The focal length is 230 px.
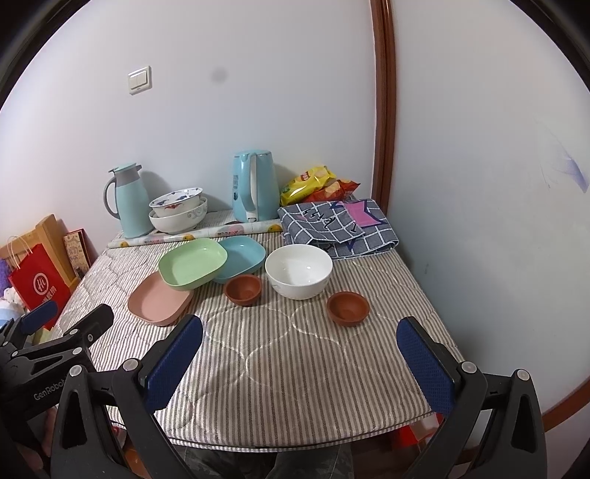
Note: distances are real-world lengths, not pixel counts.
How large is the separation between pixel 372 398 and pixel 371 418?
0.104ft

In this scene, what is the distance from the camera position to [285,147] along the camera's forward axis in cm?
70.6

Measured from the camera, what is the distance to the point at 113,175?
2.107 feet

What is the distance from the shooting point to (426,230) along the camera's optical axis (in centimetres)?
56.3

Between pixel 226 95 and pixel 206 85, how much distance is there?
80 millimetres

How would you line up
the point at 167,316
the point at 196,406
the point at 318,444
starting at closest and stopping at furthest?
1. the point at 318,444
2. the point at 196,406
3. the point at 167,316

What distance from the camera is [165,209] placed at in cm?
56.8

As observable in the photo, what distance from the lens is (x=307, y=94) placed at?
0.62m

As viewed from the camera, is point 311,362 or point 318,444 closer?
point 318,444

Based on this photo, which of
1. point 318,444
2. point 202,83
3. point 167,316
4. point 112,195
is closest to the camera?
point 318,444

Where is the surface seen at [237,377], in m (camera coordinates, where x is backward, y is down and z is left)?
(-0.281, 0.200, 0.086)

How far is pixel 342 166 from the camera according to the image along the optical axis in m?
0.76

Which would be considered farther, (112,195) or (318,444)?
(112,195)

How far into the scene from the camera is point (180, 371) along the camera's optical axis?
0.08 metres

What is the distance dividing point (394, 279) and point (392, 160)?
0.45 metres

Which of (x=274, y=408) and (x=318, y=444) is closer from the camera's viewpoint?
(x=318, y=444)

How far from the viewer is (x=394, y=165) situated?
0.70 m

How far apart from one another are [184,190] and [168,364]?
2.478 feet

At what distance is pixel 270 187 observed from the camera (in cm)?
63.1

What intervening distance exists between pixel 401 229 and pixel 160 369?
2.521 feet

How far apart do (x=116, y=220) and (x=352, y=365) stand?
96.0 cm

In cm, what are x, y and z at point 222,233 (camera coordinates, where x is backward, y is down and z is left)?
(-60.1, -1.7, 19.7)

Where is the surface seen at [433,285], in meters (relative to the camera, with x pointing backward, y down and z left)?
(-0.537, 0.122, -0.382)
